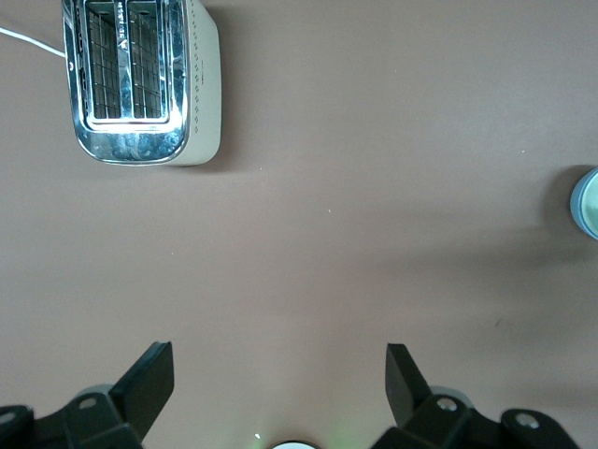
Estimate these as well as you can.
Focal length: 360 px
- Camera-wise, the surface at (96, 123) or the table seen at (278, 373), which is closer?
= surface at (96, 123)
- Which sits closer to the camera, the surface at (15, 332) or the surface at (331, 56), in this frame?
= surface at (331, 56)
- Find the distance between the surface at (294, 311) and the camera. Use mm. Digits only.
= 678
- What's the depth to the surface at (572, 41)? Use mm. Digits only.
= 580
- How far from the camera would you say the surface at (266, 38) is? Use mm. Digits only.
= 600
